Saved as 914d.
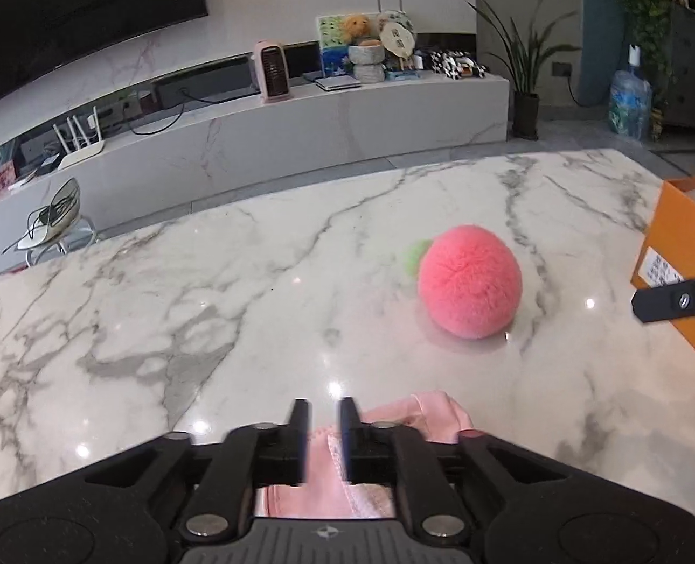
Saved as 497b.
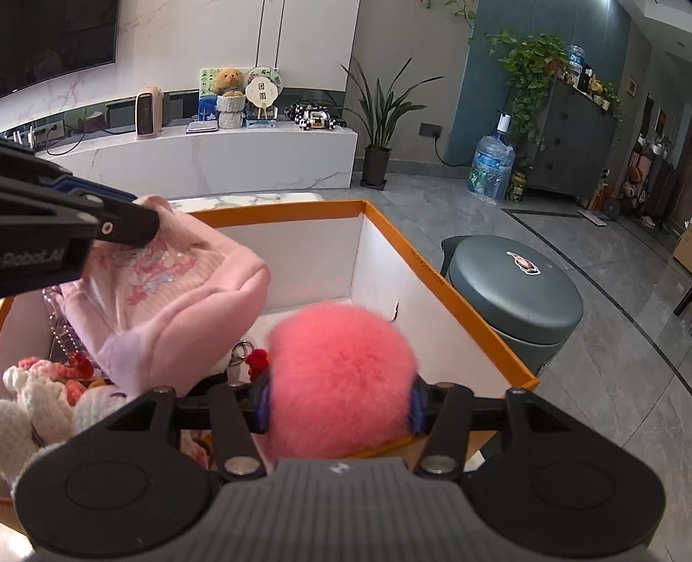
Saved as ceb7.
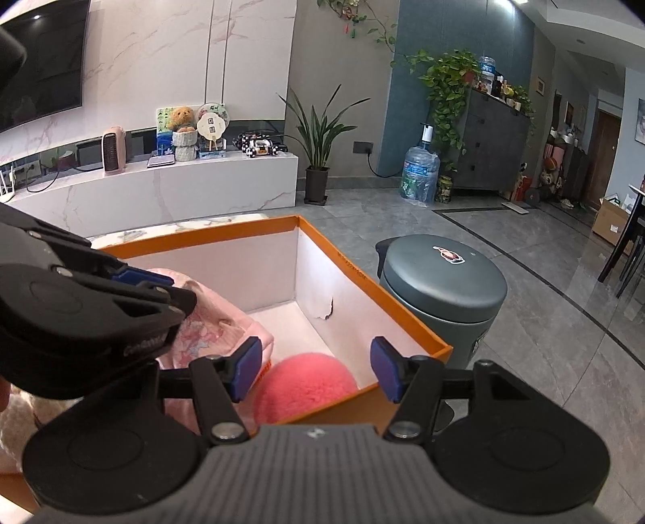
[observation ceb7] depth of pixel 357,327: 24.8 centimetres
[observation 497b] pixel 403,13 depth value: 142.5 centimetres
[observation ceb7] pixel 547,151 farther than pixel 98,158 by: 193.0 centimetres
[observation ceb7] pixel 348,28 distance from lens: 150.4 centimetres
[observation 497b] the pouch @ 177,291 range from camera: 13.5 centimetres
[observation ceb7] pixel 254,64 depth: 142.8 centimetres
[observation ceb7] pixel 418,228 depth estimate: 169.9 centimetres
